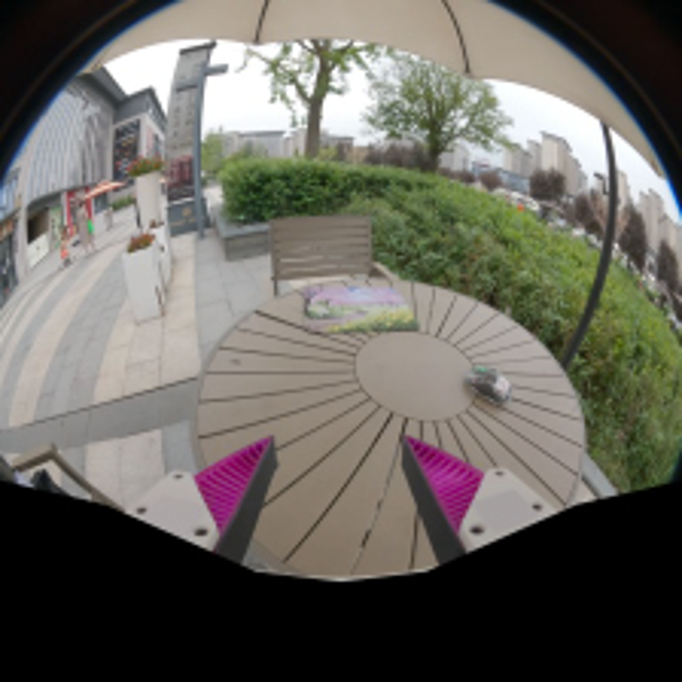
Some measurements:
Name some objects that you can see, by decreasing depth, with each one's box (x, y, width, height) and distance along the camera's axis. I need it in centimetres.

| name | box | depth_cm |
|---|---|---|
| tree | [478, 170, 24, 22] | 501.4 |
| tree | [201, 131, 24, 46] | 364.8 |
| white planter | [134, 170, 27, 61] | 324.4 |
| white planter | [149, 225, 25, 64] | 234.3 |
| white planter | [122, 244, 42, 79] | 181.0 |
| brown wooden chair | [271, 216, 122, 79] | 119.5 |
| colorful landscape puzzle | [301, 286, 116, 49] | 67.9 |
| small crumpled plastic package | [466, 365, 46, 40] | 43.7 |

